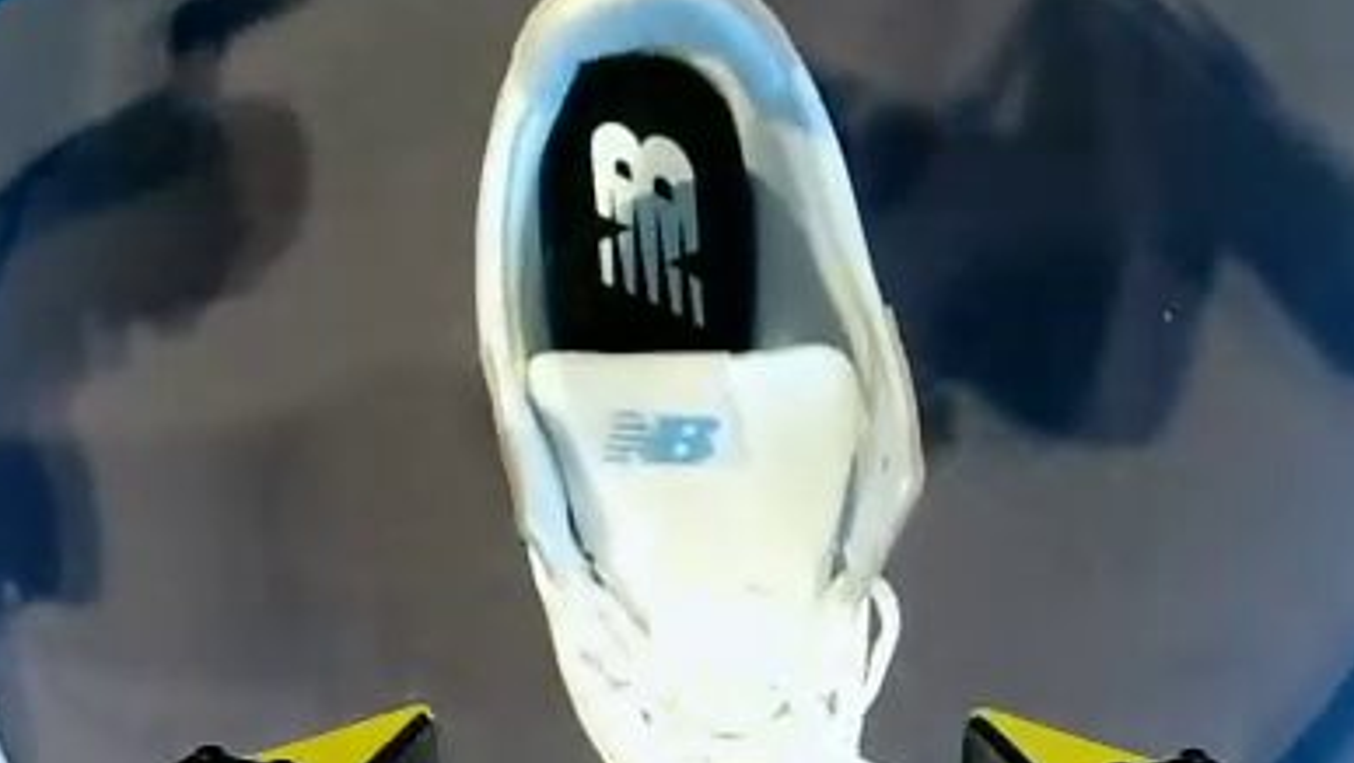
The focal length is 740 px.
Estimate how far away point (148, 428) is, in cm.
24.5
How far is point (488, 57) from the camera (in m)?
0.218
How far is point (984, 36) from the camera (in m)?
0.221
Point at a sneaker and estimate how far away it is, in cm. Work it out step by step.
Pixel: (690, 505)
Endpoints: (501, 458), (907, 365)
Size in the image = √((907 - 501)² + (458 - 365)²) = 417 px
Real size ≈ 8.7 cm
Depth = focal length · real size / size in the image = 740 · 8.7 / 417 = 15.4 cm
